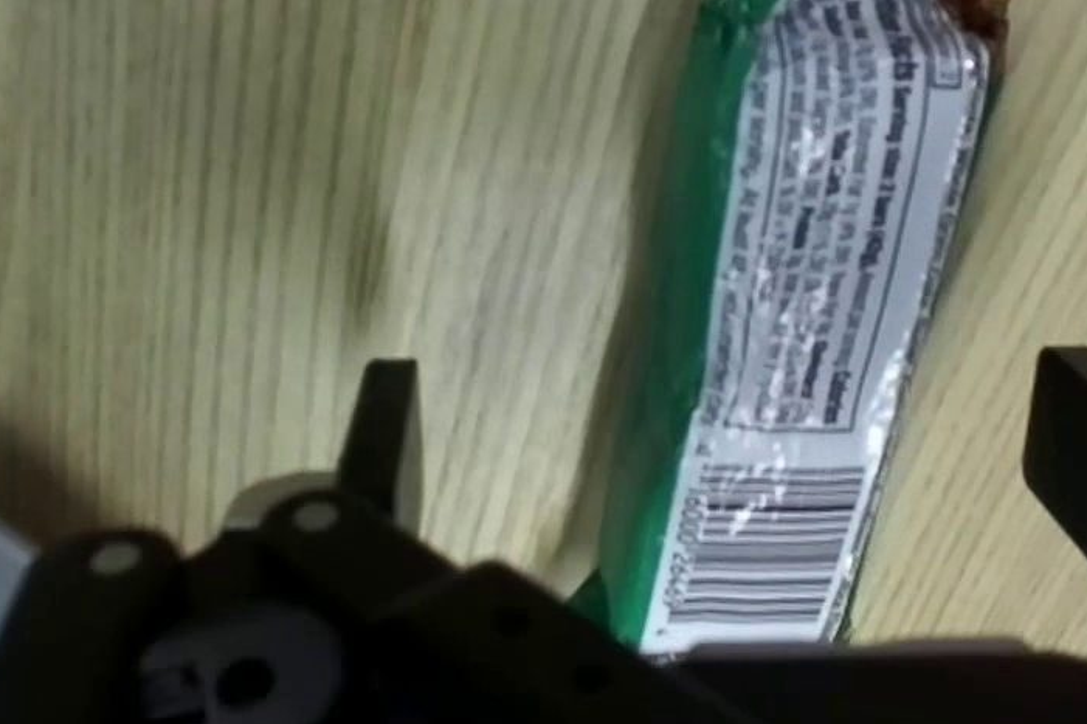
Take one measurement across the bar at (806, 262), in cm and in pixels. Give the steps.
True size ≈ 4.1 cm
Edge pixels: (652, 235), (938, 285)
Size in the image = √((938 − 652)² + (285 − 235)²) = 290 px
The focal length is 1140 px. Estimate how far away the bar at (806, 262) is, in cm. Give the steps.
Distance = focal length × true size / size in the image = 1140 × 4.1 / 290 = 16.1 cm
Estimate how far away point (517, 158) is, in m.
0.18
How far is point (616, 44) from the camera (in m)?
0.17
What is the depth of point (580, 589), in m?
0.20
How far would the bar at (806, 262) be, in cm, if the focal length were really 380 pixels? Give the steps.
Distance = focal length × true size / size in the image = 380 × 4.1 / 290 = 5.4 cm
